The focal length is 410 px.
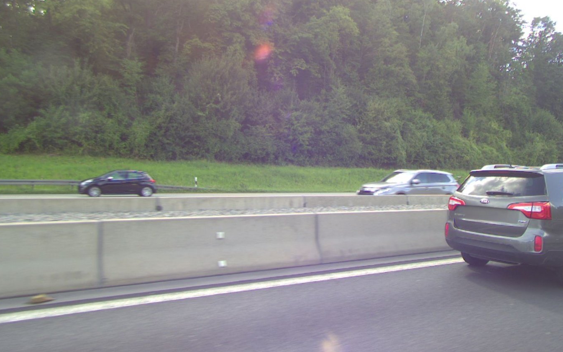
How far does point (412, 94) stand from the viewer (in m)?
71.7

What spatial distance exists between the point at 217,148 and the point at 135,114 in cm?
888

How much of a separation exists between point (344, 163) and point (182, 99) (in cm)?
2135

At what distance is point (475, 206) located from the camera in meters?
4.39

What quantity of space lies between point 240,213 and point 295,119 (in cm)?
4157

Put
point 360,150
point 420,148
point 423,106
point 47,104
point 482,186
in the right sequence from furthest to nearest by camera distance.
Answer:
point 423,106, point 420,148, point 360,150, point 47,104, point 482,186

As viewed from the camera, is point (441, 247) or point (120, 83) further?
point (120, 83)

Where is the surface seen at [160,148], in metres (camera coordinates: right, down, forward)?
(-11.93, -2.64, 41.45)

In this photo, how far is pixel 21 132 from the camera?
3557 centimetres

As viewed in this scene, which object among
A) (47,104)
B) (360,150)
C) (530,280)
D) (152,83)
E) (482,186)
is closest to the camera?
(482,186)

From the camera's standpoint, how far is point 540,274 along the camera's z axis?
6.22m

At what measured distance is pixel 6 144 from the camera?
1416 inches

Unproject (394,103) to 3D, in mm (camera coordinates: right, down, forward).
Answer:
(16530, -10185, 59382)

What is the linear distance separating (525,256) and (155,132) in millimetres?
40097

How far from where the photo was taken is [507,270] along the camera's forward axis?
4943 mm

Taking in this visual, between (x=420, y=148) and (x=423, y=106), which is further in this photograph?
(x=423, y=106)

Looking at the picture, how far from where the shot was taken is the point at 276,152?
158 ft

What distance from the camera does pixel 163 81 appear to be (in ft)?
149

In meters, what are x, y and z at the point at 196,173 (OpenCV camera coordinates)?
(-7.11, -0.25, 35.01)

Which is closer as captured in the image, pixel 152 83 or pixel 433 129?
pixel 152 83

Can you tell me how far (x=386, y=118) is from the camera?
56113 mm

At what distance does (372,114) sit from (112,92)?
33.0m

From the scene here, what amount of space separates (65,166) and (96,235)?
94.3 feet
